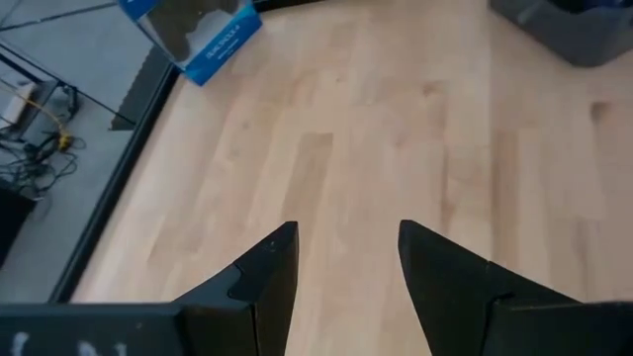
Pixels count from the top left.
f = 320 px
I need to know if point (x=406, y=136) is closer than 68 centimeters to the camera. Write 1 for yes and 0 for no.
1
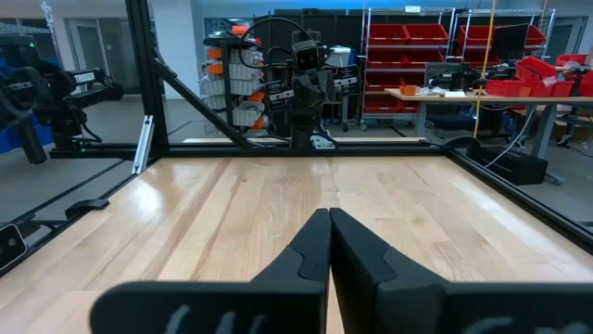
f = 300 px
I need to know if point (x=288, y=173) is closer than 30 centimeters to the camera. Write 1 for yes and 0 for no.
0
